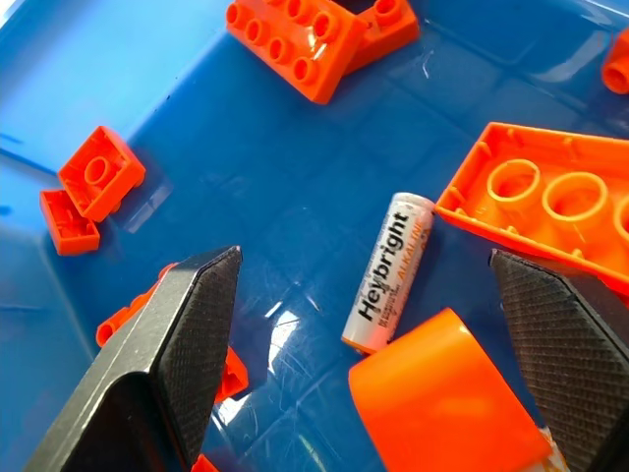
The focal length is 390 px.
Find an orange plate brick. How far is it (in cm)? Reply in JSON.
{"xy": [549, 197], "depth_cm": 10.3}
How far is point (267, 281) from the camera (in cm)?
15.0
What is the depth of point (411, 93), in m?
0.145
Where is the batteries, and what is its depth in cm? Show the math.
Location: (388, 270)
Opposite edges: (362, 350), (418, 195)
Apparent size = √((418 - 362)² + (350 - 195)²) = 165 px
True size ≈ 5.2 cm
Distance from the camera = focal length · true size / apparent size = 390 · 5.2 / 165 = 12.3 cm
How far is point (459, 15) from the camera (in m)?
0.144
